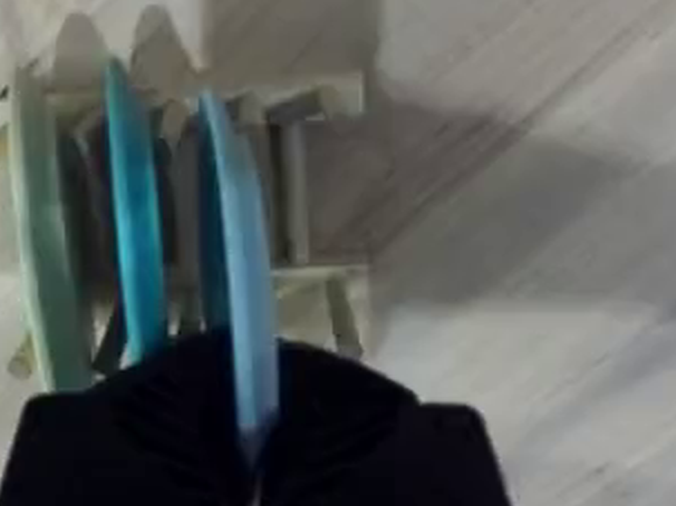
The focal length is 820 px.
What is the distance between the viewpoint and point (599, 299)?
327 mm

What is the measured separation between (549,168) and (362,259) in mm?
75

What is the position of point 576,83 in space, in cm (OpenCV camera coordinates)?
(8.2, -5.9, 29.9)

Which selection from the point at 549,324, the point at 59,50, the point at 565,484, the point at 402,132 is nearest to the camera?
the point at 59,50

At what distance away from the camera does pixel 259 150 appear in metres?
0.29

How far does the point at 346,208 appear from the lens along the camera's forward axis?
1.001 feet

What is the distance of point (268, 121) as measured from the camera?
28.4 cm

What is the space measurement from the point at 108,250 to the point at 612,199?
184 millimetres

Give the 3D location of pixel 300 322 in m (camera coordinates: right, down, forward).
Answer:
(-0.015, 0.026, 0.308)

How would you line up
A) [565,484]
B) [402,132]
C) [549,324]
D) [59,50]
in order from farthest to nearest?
1. [565,484]
2. [549,324]
3. [402,132]
4. [59,50]

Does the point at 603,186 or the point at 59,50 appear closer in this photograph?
the point at 59,50

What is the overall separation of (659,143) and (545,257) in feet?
0.18

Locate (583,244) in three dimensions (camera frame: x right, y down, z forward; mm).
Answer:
(91, -3, 319)

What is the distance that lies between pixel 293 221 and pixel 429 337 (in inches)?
2.92

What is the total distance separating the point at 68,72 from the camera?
27.9 centimetres

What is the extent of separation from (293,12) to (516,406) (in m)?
0.18

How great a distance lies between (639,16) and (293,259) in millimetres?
143

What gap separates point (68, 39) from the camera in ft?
0.90

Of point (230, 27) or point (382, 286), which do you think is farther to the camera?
point (382, 286)

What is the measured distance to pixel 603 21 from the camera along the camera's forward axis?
29.3cm

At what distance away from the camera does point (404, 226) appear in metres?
0.31

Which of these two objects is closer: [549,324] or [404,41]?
[404,41]

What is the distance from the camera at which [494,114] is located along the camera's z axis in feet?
0.98
